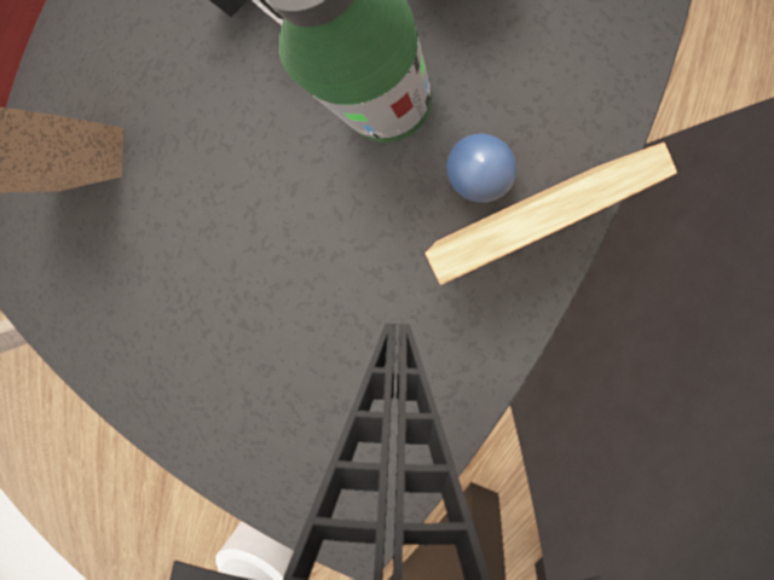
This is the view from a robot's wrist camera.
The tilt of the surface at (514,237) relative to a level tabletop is 0°.
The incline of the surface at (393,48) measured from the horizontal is 60°.
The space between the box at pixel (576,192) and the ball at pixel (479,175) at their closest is 8 mm.
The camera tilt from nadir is 14°.
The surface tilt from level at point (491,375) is 0°.
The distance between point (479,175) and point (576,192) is 69 mm.
